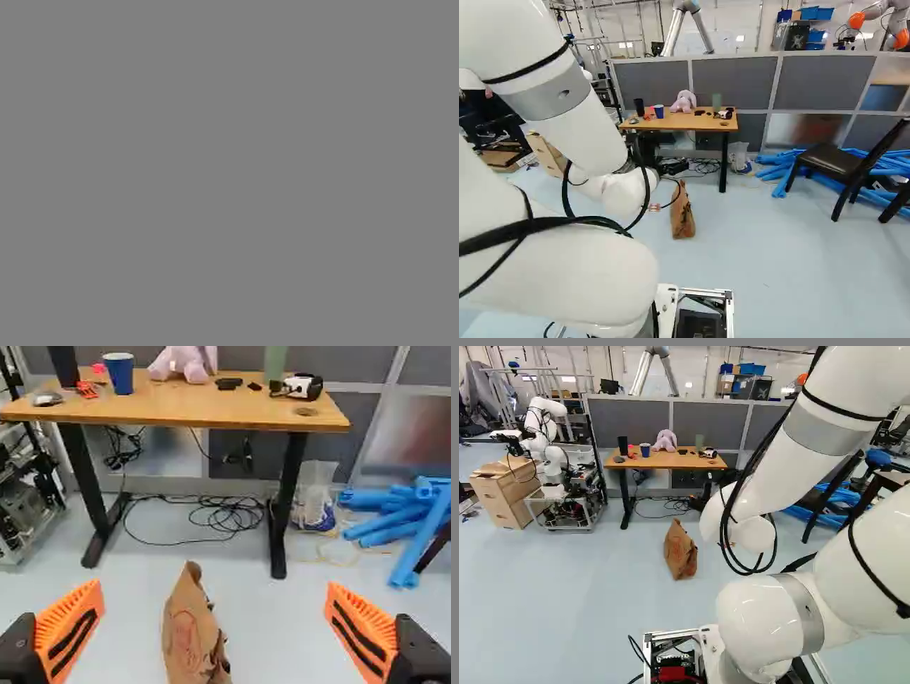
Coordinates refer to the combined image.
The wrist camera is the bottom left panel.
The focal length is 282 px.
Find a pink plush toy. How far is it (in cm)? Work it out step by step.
Location: (186, 352)
Edge pixels: (163, 348), (218, 353)
Apparent size = sqrt((218 - 163)^2 + (353 - 348)^2) = 55 px
Real size: about 22.3 cm
Depth = focal length * real size / apparent size = 282 * 22.3 / 55 = 114.3 cm
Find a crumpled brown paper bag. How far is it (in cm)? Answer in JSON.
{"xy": [195, 650], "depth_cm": 80.8}
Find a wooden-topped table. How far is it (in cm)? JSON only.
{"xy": [180, 413], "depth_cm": 87.1}
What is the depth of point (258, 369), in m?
1.27
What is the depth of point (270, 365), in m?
1.08
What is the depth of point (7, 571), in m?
1.30
